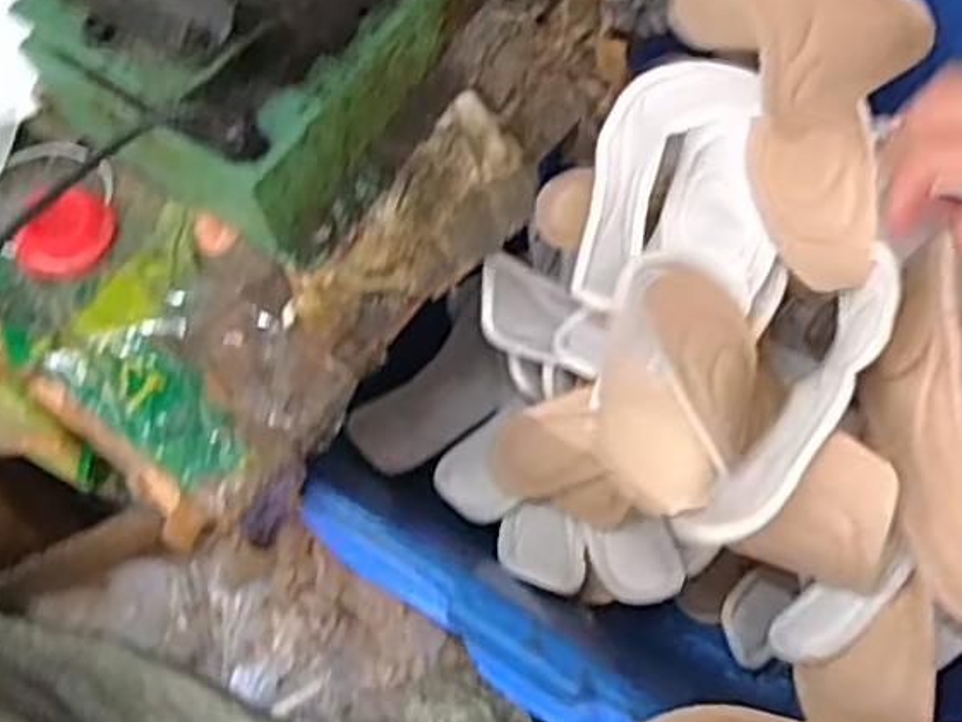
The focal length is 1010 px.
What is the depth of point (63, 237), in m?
0.527
